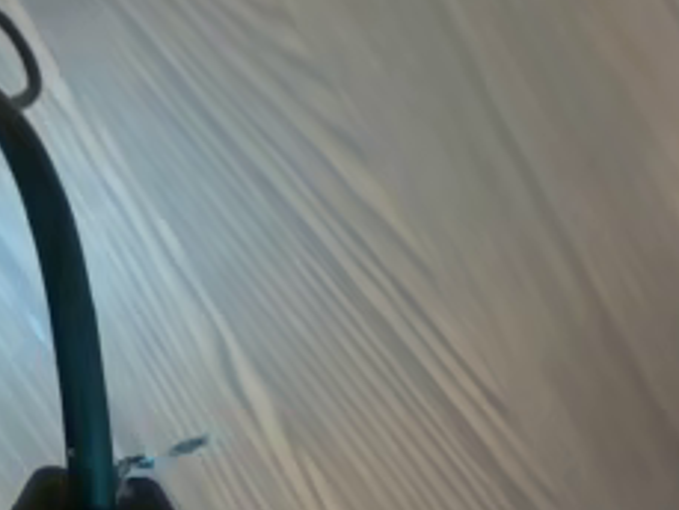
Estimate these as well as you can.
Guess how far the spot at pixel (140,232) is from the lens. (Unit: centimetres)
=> The depth is 47.7 cm.
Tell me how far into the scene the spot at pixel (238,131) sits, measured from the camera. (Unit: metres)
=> Around 0.501 m.
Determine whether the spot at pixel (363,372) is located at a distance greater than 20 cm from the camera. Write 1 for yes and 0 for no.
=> 1
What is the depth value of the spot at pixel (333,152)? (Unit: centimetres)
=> I'd say 53.4 cm.
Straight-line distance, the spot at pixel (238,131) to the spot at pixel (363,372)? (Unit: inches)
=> Around 6.0 in.
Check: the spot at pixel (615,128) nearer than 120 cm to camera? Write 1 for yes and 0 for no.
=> 1
